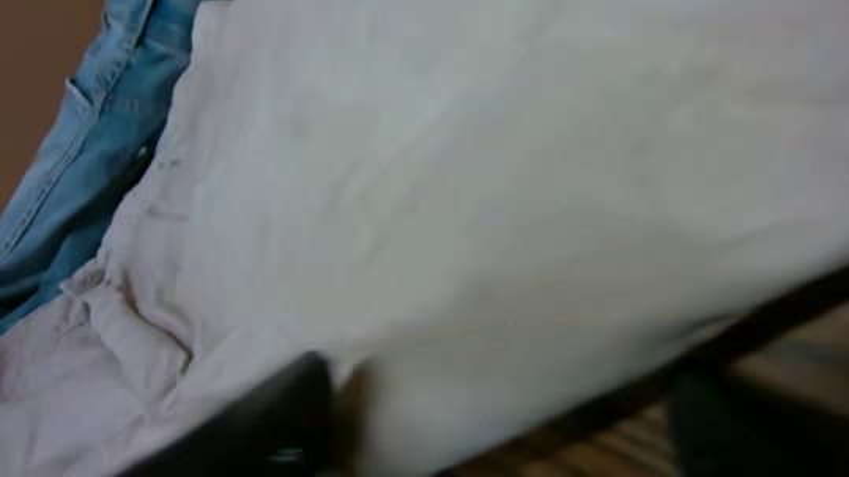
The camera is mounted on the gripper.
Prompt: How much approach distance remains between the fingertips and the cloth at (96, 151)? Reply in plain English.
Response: Roughly 10.4 inches.

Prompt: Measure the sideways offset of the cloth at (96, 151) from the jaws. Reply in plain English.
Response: From here, 11.3 inches to the left.

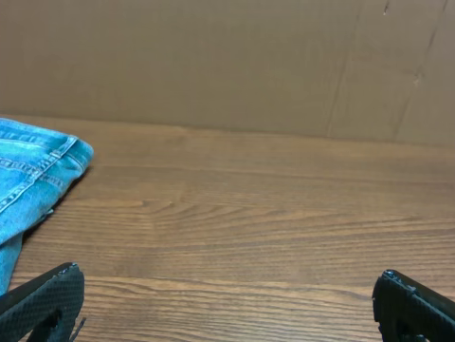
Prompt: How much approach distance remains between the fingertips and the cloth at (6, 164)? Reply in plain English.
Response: Roughly 10.1 inches.

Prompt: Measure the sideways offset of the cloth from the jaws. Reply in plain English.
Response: From here, 10.5 inches to the left.

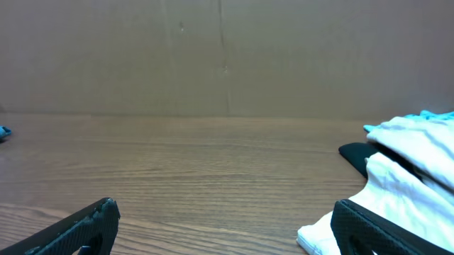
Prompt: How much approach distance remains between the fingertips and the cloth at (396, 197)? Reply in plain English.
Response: Roughly 6.5 inches.

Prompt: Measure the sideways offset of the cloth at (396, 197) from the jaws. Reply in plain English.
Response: From here, 8.9 inches to the right.

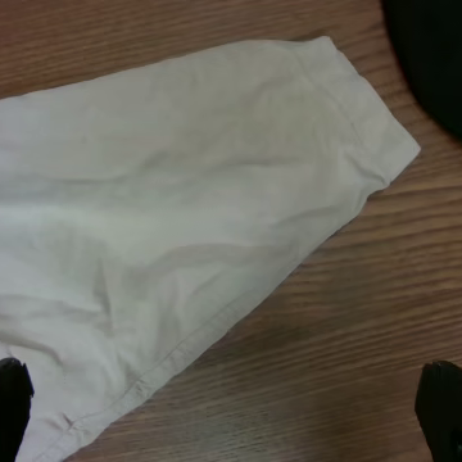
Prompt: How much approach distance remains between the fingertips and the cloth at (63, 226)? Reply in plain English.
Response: Roughly 7.2 inches.

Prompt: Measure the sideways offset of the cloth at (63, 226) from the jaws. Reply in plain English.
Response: From here, 4.3 inches to the left.

